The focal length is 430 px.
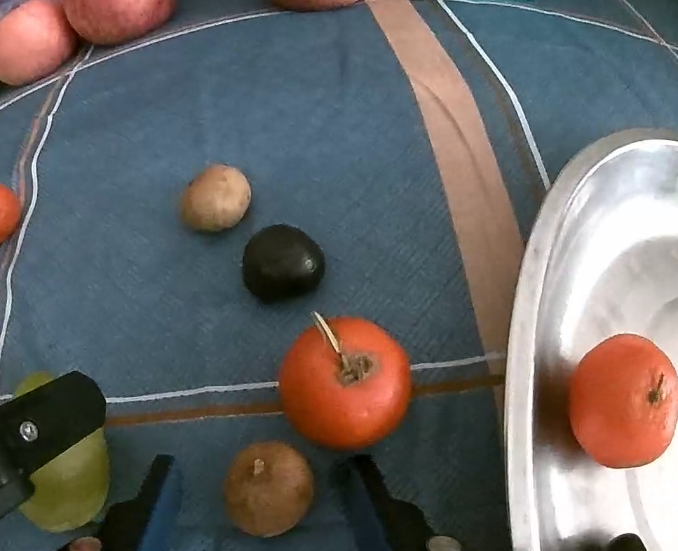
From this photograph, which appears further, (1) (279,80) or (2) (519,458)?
(1) (279,80)

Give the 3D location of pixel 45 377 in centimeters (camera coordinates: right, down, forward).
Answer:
(-9.7, 3.1, 11.6)

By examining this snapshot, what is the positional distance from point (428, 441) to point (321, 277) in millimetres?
60

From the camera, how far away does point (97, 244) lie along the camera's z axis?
0.512ft

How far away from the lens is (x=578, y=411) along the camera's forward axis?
10.5 centimetres

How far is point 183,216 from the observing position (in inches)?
5.92

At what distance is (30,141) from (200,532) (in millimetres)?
227

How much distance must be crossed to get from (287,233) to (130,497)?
100 millimetres

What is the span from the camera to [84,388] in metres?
0.097

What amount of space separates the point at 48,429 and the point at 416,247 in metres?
0.123

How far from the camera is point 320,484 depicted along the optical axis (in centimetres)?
11.4

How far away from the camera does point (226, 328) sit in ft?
0.448

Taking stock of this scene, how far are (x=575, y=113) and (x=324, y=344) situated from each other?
165 mm

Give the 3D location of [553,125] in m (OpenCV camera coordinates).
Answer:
(0.096, -0.069, 0.166)

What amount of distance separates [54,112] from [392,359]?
236mm

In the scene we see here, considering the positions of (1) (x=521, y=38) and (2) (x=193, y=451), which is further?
(1) (x=521, y=38)

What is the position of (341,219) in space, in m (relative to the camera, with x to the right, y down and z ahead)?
(0.001, -0.020, 0.151)

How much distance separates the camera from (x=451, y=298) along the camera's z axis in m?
0.137

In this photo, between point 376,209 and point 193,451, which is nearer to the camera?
point 193,451

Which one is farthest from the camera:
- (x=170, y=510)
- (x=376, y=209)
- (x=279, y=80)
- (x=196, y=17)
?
(x=196, y=17)

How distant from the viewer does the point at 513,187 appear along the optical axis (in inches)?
6.03

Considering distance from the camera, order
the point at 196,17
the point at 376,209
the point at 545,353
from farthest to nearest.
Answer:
the point at 196,17, the point at 376,209, the point at 545,353

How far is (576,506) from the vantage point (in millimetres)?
104
